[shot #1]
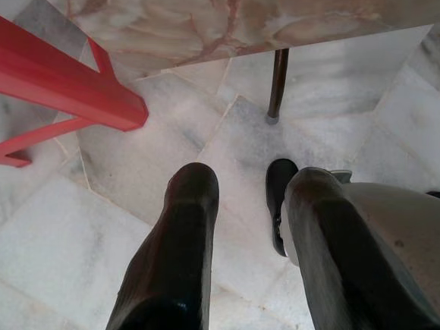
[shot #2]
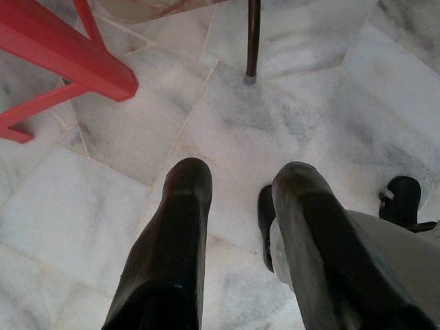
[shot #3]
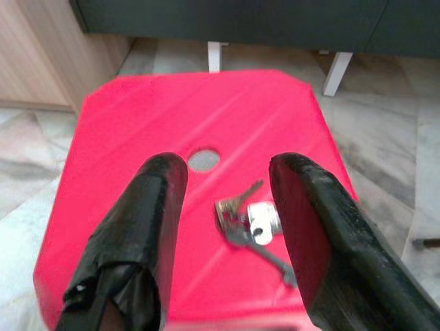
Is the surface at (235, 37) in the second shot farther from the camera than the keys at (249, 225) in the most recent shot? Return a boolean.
true

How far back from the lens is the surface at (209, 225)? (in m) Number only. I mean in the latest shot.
0.218

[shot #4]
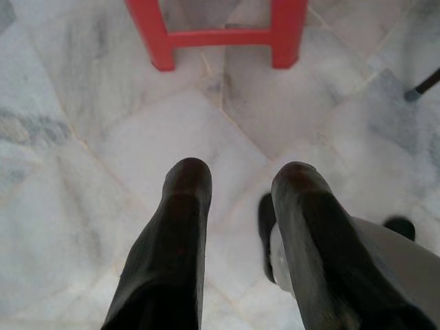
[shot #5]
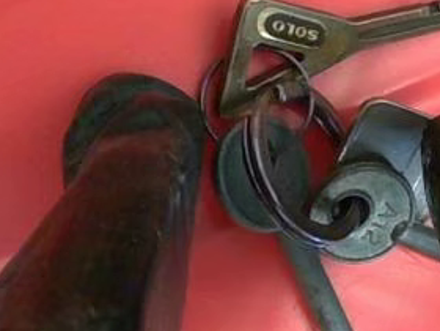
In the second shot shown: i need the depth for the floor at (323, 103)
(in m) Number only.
0.626

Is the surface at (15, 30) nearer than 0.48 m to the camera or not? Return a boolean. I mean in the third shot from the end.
false

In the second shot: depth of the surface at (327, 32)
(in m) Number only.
0.623

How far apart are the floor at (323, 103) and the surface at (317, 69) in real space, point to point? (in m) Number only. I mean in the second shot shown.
0.079

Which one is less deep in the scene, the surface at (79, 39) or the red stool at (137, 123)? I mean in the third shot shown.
red stool at (137, 123)

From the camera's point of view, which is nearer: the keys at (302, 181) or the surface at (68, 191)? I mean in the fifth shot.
surface at (68, 191)

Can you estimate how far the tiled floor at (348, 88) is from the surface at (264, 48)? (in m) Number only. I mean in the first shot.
0.325

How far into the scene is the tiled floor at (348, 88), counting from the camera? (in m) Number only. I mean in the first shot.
0.617

